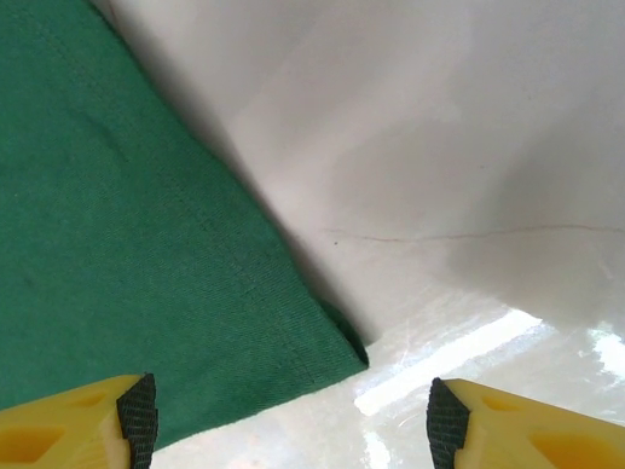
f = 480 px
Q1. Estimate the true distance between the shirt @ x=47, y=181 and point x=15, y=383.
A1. approx. 11.5 cm

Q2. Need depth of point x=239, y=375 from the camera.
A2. approx. 15.4 cm

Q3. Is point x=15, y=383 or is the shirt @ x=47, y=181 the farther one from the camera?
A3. point x=15, y=383

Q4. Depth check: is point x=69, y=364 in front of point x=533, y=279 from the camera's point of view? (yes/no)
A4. no

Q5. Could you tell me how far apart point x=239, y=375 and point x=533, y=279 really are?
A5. approx. 9.3 cm

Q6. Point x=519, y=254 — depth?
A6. approx. 10.9 cm

